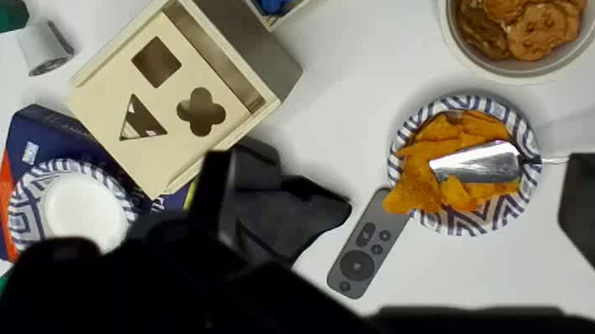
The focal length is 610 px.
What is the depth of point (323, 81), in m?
0.656
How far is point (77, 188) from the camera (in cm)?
68.1
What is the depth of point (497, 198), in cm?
63.8
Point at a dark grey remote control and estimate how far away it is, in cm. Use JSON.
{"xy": [373, 236], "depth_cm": 69.1}
